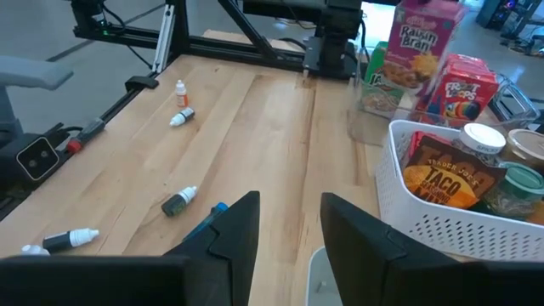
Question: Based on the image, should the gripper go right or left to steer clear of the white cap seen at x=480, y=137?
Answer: Left.

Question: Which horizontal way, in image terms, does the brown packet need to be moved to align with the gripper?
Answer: Left.

